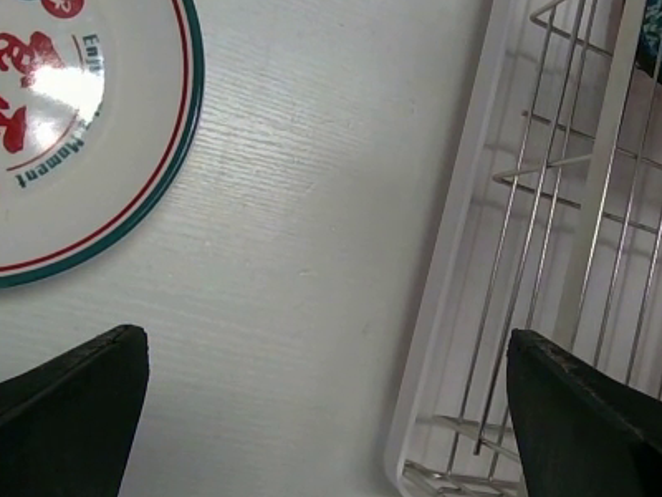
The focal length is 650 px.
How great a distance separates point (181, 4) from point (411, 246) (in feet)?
0.570

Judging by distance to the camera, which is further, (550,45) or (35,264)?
(550,45)

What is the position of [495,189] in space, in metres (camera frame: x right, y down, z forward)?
(0.096, -0.034, 0.376)

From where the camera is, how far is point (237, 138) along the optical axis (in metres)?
0.340

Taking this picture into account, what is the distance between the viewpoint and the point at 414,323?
0.372 meters

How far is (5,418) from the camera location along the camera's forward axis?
0.091 metres

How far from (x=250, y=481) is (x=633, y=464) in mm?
291

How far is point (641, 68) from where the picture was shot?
1.234ft

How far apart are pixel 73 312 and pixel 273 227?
107 millimetres

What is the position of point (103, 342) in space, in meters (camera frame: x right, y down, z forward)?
(-0.045, 0.019, 0.130)

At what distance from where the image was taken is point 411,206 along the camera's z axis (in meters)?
0.371

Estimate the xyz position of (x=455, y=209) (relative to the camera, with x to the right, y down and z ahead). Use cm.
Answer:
(7.0, -2.2, 36.3)

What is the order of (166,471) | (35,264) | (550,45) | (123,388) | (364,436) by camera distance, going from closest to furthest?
1. (123,388)
2. (35,264)
3. (166,471)
4. (364,436)
5. (550,45)

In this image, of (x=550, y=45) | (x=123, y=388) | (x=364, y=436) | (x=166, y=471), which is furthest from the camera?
(x=550, y=45)

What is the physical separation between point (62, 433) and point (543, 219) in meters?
0.333

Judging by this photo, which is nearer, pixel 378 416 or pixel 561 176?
pixel 378 416

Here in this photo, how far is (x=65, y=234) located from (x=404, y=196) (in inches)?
7.05

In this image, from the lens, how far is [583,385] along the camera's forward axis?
103 mm

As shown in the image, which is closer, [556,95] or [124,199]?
[124,199]

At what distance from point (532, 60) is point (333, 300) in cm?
18.4

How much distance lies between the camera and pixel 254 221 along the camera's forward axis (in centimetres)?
34.2

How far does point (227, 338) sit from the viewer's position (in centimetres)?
33.8

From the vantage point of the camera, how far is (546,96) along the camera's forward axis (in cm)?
38.6
